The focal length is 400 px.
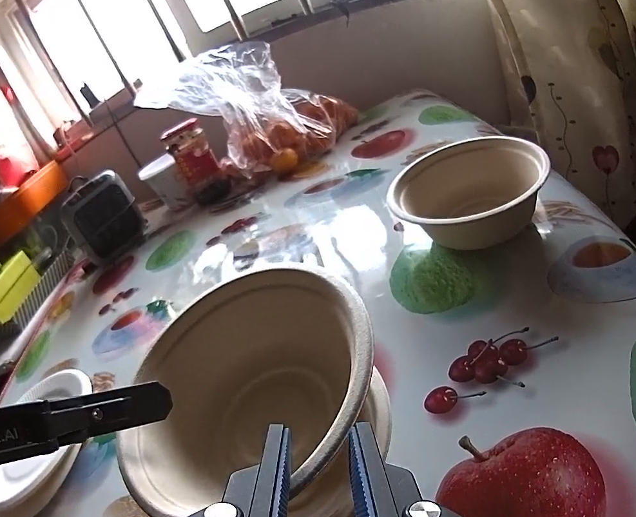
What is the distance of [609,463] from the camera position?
0.424 feet

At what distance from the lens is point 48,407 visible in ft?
0.347

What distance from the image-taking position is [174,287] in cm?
43.0

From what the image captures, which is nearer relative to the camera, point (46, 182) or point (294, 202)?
point (294, 202)

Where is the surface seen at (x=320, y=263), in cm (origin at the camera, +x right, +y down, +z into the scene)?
(0.2, 0.4, 35.7)

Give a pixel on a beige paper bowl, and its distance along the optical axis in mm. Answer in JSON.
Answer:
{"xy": [249, 360], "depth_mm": 204}

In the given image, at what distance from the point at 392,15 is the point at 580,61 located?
39.0cm

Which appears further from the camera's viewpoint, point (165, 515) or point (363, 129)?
point (363, 129)

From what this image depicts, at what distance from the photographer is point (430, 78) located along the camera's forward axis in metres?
0.733

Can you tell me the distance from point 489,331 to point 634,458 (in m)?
0.118

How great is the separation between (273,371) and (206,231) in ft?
1.184

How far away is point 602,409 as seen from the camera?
0.152 m

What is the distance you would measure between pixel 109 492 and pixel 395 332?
0.789ft

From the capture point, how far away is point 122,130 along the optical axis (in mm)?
818

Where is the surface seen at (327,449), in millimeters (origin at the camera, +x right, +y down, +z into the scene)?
(3, 58, 112)

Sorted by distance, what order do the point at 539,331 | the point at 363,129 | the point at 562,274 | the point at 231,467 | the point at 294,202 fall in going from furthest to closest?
the point at 363,129
the point at 294,202
the point at 562,274
the point at 539,331
the point at 231,467

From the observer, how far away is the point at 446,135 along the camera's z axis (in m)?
0.478

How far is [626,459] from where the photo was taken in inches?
4.95
